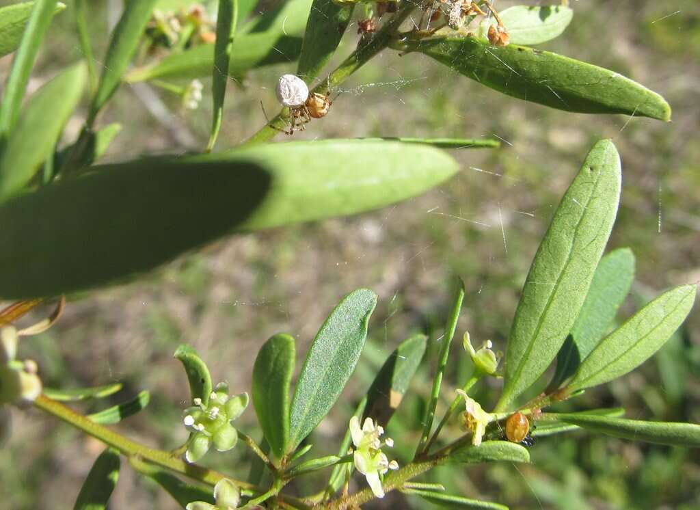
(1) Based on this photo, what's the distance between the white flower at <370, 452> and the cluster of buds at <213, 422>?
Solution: 1.9 centimetres
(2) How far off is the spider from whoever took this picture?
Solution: 10.2 centimetres
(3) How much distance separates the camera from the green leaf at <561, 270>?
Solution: 9.7 centimetres
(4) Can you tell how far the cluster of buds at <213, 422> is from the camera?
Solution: 10.5 centimetres
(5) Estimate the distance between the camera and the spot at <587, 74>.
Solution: 9.2 centimetres
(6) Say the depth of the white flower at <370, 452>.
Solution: 10.4 centimetres
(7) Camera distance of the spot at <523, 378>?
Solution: 10.1 centimetres
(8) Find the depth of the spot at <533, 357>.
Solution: 9.9 centimetres
